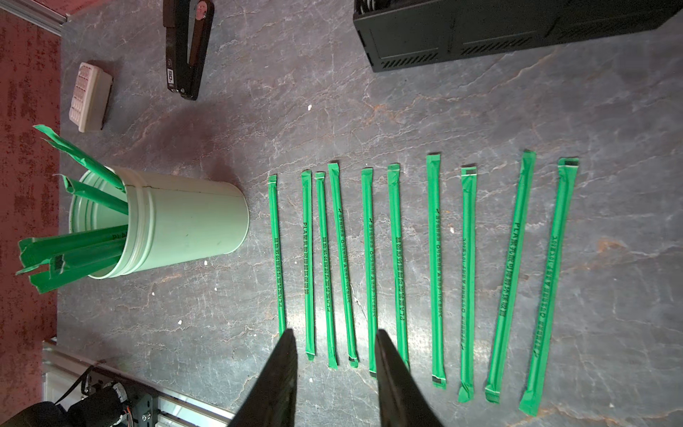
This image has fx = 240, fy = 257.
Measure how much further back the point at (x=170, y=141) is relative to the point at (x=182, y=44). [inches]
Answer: About 2.3 in
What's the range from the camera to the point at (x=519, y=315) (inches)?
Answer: About 9.6 in
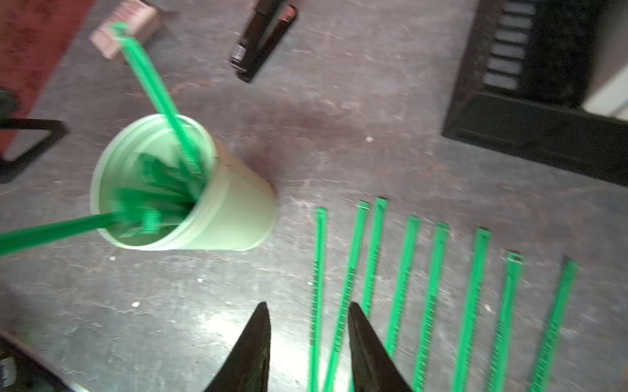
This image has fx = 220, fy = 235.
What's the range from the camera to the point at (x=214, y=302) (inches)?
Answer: About 11.8 in
